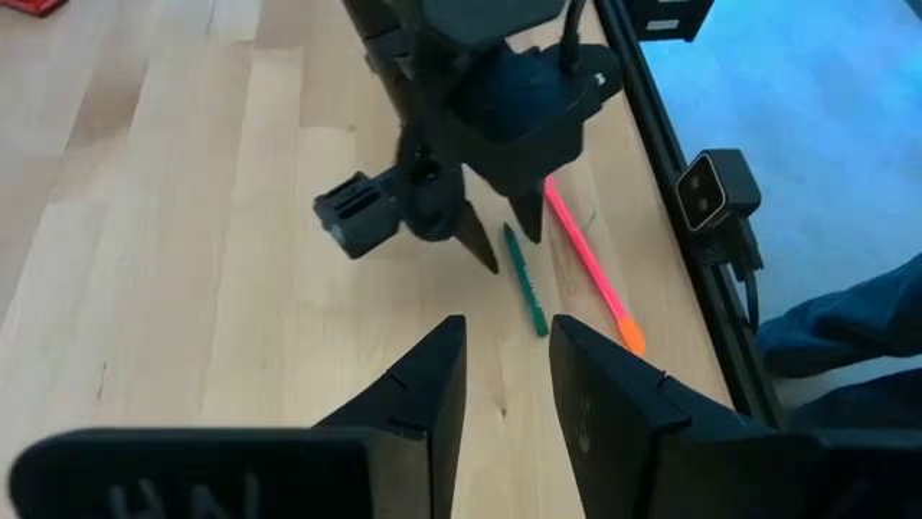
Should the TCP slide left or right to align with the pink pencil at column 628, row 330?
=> right
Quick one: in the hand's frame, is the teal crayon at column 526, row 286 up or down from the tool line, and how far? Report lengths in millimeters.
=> down 71
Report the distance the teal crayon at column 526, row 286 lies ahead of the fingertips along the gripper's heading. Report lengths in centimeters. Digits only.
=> 20.6
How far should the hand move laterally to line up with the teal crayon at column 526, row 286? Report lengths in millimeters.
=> right 32
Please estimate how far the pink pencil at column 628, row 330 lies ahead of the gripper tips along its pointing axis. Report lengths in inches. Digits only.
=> 7.1
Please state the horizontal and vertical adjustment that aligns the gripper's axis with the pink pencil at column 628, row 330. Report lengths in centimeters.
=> right 9.8; down 9.2
